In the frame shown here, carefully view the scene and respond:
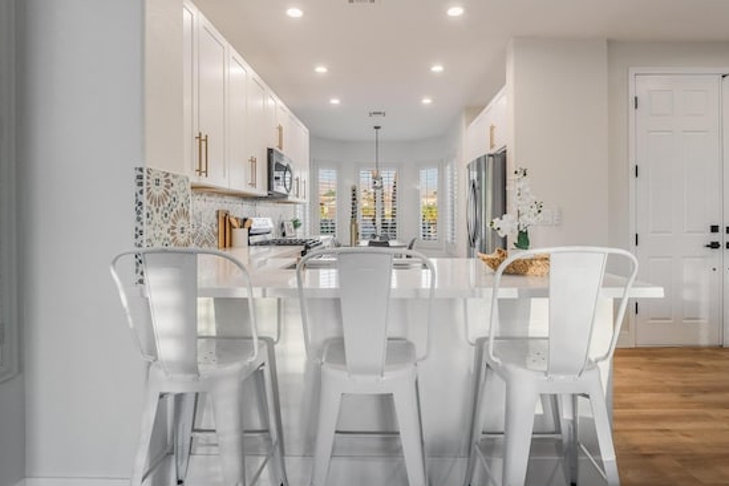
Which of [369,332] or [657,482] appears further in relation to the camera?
[657,482]

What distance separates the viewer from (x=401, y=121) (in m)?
7.22

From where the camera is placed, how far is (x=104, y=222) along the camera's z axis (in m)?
1.97

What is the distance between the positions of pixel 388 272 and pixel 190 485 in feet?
4.58

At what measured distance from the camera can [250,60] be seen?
4.47 metres

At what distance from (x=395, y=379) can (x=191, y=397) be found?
3.26 feet

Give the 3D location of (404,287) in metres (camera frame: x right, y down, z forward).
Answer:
(0.14, 0.15, 1.72)

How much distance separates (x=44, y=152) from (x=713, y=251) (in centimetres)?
479

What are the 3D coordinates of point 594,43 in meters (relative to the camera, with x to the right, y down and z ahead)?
(1.90, -1.65, 3.92)

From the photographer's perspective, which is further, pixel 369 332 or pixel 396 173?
pixel 396 173

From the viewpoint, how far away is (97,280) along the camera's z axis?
198cm

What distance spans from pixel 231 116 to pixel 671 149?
3.63 m

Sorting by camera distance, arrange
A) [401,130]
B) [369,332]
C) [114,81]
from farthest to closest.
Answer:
1. [401,130]
2. [114,81]
3. [369,332]

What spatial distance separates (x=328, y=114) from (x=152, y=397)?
223 inches

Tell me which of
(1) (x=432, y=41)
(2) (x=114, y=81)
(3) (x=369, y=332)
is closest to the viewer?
(3) (x=369, y=332)

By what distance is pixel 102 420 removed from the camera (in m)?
2.00

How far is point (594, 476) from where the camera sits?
2.02 m

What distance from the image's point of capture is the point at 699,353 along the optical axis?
3.98 metres

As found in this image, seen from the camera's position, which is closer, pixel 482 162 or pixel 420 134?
pixel 482 162

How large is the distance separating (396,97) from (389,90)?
308 millimetres

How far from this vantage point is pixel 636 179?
410 centimetres

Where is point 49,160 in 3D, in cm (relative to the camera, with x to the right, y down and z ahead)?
(-123, -33, 196)

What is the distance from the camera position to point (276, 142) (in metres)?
4.74
